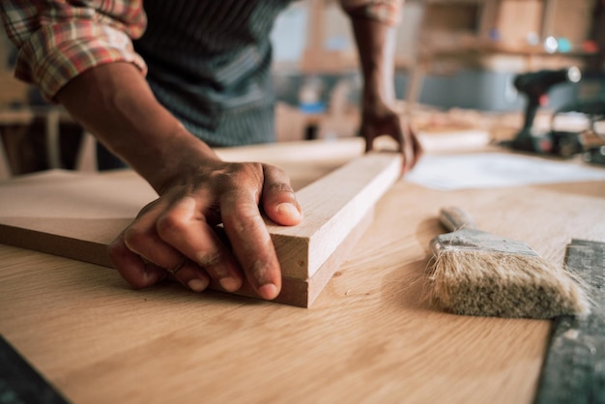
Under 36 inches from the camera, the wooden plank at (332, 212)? yes
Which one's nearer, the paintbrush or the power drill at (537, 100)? I'd say the paintbrush.
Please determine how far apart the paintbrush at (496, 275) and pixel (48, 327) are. Roughly 12.6 inches.
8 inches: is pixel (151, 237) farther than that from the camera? yes
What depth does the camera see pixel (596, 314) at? That's 17.5 inches.
